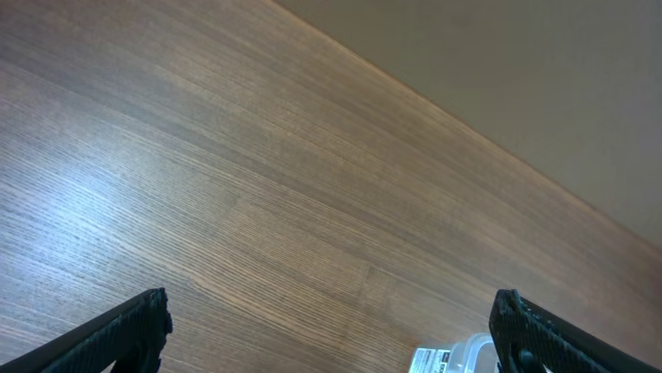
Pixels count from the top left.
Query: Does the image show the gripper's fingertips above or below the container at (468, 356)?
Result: above
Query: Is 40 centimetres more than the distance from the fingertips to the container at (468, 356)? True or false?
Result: true
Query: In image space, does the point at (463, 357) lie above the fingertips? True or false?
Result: false
